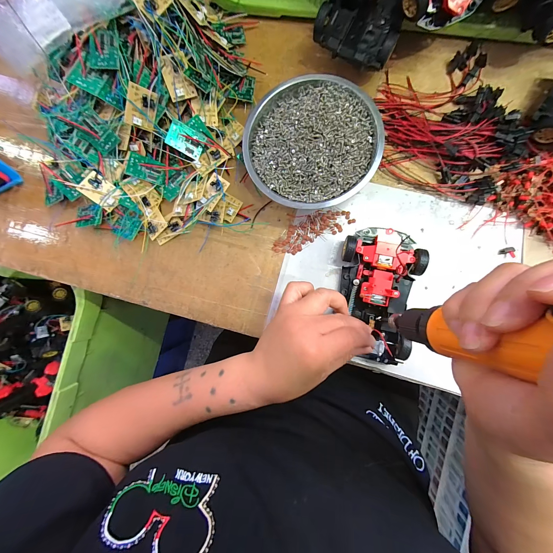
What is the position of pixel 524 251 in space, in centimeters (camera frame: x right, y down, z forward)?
(28.1, -2.8, 28.1)

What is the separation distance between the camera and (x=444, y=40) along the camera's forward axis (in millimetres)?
294

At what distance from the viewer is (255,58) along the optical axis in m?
0.319

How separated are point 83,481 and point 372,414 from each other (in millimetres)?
305

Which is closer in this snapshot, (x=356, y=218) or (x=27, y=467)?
(x=27, y=467)

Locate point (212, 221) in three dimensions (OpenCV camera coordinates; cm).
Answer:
(-7.7, -6.7, 30.2)

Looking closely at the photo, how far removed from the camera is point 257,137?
27.4 cm

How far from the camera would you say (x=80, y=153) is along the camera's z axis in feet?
0.941

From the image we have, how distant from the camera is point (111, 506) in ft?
0.530

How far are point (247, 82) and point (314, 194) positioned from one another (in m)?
0.180

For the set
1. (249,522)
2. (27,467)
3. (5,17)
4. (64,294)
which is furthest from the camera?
(64,294)

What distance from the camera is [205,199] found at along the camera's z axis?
29.3cm

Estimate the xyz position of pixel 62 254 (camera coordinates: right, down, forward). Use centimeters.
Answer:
(-29.3, -3.0, 34.1)

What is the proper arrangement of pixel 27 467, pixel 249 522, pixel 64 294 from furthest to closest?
pixel 64 294 > pixel 27 467 > pixel 249 522

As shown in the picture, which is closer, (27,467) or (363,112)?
(27,467)

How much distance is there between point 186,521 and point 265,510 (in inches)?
2.00

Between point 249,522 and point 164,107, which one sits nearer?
point 249,522

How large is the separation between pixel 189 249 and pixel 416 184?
0.289 meters

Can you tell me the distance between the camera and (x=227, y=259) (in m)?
0.315

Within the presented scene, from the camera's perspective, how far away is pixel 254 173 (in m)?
0.273

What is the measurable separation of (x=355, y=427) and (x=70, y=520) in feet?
0.842

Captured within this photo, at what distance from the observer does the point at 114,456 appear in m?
0.229

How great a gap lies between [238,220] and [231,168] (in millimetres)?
68
